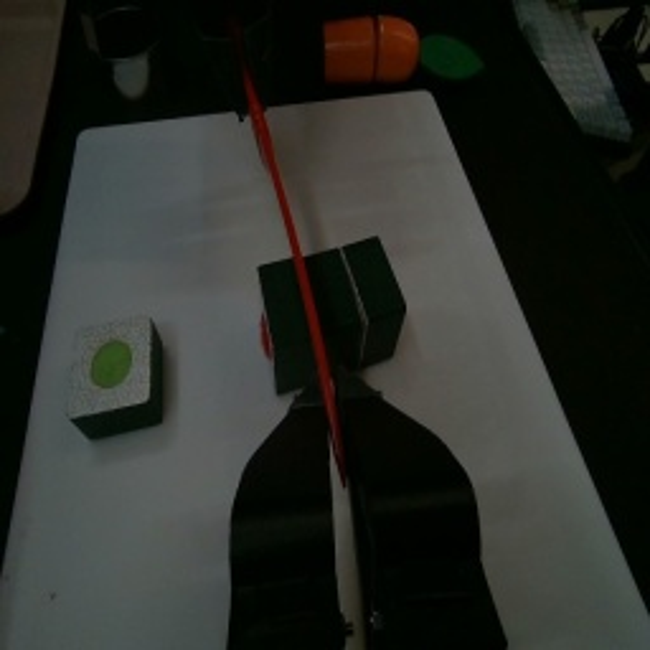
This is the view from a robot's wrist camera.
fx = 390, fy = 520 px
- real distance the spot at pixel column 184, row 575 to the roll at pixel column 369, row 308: 4.7 inches
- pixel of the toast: Not in this picture
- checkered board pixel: No checkered board in view
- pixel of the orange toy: column 369, row 39
